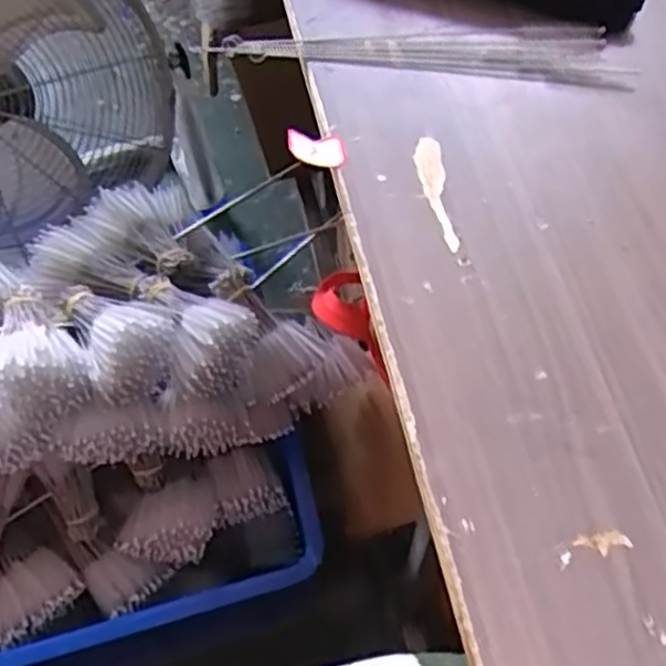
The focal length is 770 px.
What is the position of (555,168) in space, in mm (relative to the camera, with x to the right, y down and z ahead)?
(130, -97, 443)

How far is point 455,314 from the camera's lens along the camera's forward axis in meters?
0.40

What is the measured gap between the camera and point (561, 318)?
39.5 cm

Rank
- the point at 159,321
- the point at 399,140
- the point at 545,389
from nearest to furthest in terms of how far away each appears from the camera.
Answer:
the point at 545,389, the point at 399,140, the point at 159,321

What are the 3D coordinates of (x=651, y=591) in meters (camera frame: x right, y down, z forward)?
(0.136, 0.110, 0.331)

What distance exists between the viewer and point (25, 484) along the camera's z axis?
2.672 ft

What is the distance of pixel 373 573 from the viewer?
986 millimetres

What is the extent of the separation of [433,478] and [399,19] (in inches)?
11.78

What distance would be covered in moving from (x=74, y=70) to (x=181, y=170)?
28.4cm

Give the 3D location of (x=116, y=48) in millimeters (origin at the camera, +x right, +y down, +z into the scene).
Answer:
(-299, -395, 1065)

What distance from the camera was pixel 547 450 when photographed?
0.37m

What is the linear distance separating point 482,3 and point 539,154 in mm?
113

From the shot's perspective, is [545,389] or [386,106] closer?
[545,389]

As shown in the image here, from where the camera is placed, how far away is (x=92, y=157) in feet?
4.03

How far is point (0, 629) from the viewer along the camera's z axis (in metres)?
0.76

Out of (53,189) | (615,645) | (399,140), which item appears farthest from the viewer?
(53,189)

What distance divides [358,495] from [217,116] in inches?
30.22

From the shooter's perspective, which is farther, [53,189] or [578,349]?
[53,189]

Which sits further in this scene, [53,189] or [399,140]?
[53,189]

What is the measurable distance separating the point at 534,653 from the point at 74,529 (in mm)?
584

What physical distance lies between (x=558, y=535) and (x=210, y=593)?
49.3 centimetres

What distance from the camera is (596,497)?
1.156 feet

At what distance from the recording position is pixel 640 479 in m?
0.35
